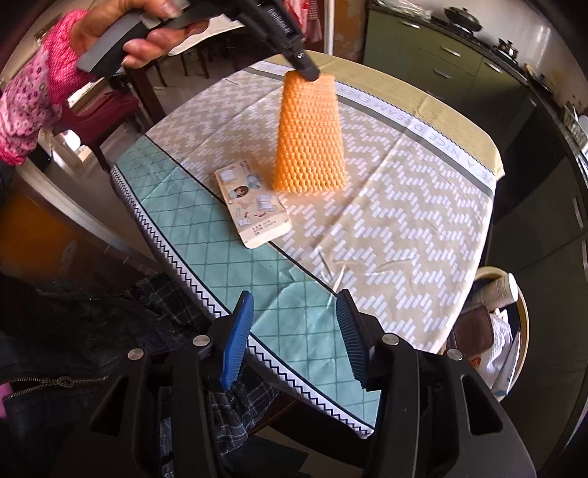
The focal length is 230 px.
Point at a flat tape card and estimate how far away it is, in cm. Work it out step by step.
Location: (254, 206)
Opposite edges: (229, 212), (274, 192)
Apparent size = √((274 - 229)² + (212 - 192)²) = 49 px
Physical size ≈ 5.5 cm
Distance from the camera = focal length × physical size / apparent size = 230 × 5.5 / 49 = 25.8 cm
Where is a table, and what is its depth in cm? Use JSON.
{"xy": [404, 206], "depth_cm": 25.3}
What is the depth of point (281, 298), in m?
0.220
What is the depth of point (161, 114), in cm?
128.7
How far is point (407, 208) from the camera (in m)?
0.252
